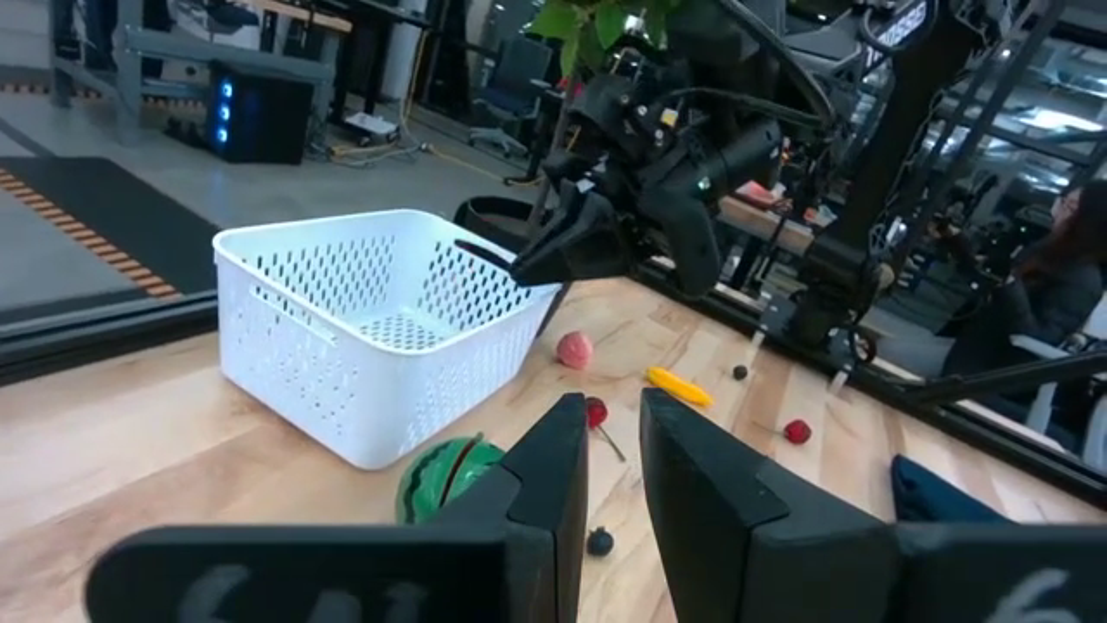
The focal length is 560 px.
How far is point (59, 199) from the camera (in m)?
2.055
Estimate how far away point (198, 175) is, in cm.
266.3
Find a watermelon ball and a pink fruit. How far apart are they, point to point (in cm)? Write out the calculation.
Watermelon ball: at (455, 461), depth ≈ 26.2 cm
Pink fruit: at (575, 346), depth ≈ 49.4 cm
Offset across the image ≈ 7.5 cm
Depth offset = 49.4 − 26.2 = 23.2 cm
Straight-line distance = √(offset across the image² + depth offset²) = √(7.5² + 23.2²) = 24.4 cm
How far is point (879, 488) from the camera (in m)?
0.486
